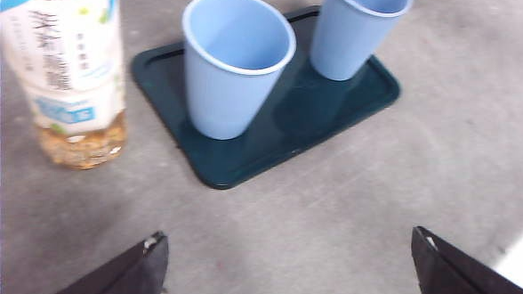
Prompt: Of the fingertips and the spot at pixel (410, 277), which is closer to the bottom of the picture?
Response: the spot at pixel (410, 277)

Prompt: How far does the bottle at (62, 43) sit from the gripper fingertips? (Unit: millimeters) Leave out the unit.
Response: 174

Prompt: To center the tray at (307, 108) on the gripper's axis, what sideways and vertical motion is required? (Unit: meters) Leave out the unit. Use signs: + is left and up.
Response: [-0.016, -0.043]

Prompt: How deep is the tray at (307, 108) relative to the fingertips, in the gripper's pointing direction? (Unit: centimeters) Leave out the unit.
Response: 31.0

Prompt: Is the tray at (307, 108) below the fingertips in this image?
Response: no

